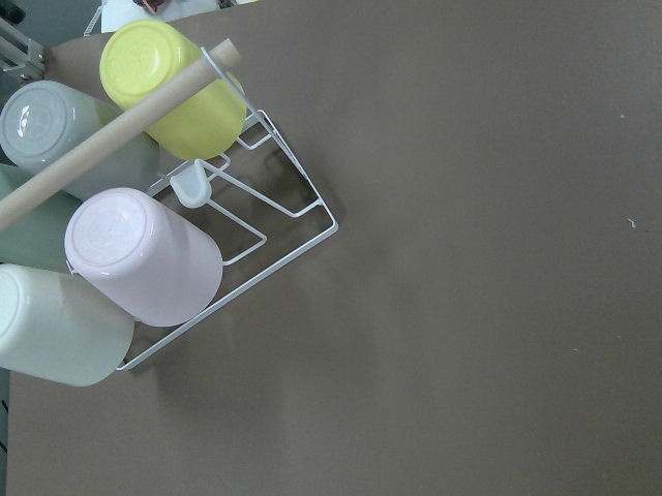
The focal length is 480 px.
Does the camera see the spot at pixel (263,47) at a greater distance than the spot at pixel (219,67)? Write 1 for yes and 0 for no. 1
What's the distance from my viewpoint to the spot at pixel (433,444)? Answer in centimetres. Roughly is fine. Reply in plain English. Maybe 36cm.
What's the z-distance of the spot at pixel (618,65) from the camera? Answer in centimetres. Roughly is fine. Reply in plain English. Depth: 39cm.
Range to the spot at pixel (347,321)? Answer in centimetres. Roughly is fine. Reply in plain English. Looks like 39cm.
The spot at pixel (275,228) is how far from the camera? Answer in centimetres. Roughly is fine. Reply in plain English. 42cm or so.
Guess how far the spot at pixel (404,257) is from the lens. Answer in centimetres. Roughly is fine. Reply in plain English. About 39cm.
